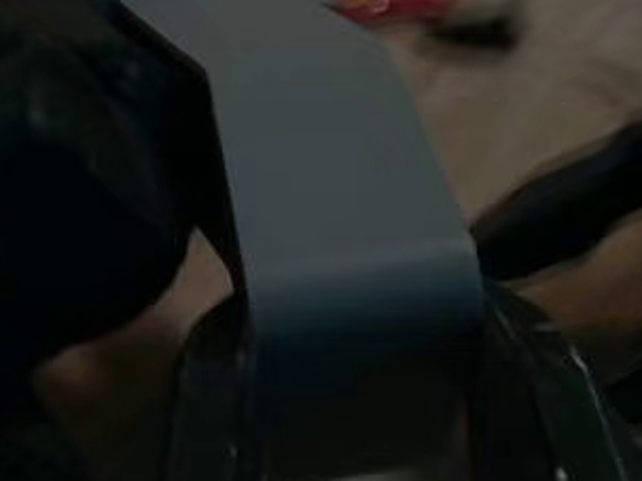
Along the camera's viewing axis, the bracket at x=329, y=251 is 4 inches out.
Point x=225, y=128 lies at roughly 4 inches from the camera.
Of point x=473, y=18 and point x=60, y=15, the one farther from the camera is point x=473, y=18.
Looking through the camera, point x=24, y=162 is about 4 inches away.
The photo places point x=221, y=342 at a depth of 3 inches.
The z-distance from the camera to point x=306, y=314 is 4 inches.
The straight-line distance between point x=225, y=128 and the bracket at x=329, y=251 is 1 inch.
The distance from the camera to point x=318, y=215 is 4 inches.
